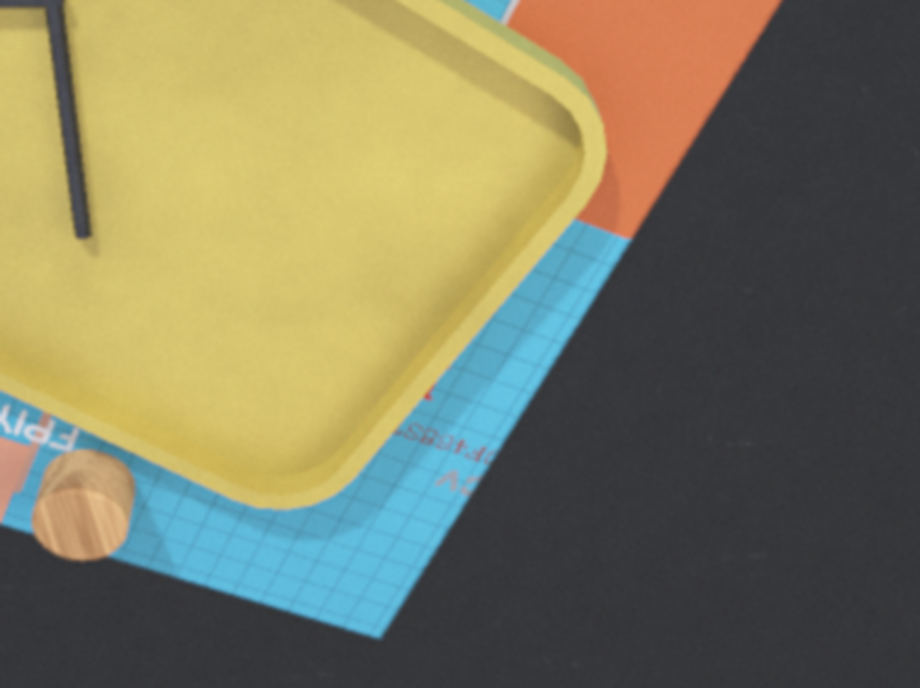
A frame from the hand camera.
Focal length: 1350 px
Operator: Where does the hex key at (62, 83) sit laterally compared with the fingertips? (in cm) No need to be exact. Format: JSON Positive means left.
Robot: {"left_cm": 8}
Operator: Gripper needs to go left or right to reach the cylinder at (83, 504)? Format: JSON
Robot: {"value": "left"}
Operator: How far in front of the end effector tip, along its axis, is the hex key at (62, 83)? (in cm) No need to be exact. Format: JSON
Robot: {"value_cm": 26}
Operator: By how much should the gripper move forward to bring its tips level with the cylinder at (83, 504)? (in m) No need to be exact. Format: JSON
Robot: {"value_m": 0.24}
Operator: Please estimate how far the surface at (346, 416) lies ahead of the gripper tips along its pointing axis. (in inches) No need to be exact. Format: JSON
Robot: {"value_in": 10}
